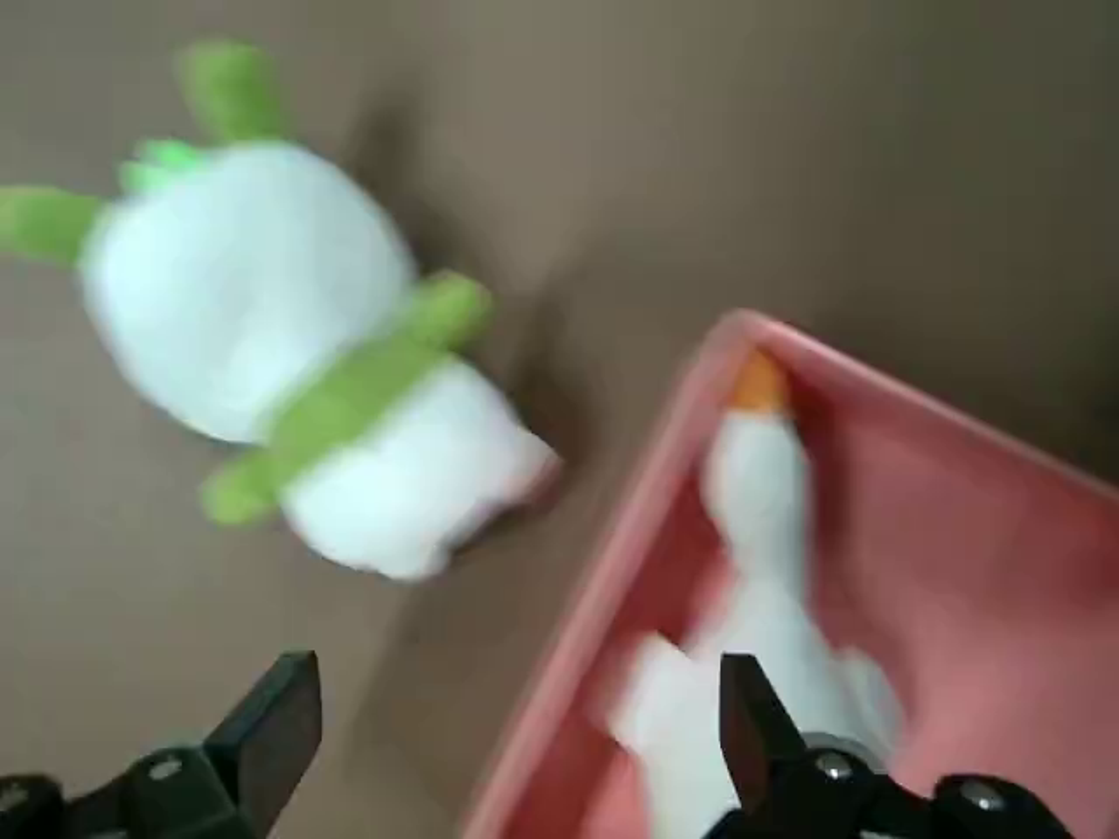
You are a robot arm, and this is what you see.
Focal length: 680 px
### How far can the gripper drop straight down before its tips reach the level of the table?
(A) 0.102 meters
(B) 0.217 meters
(B)

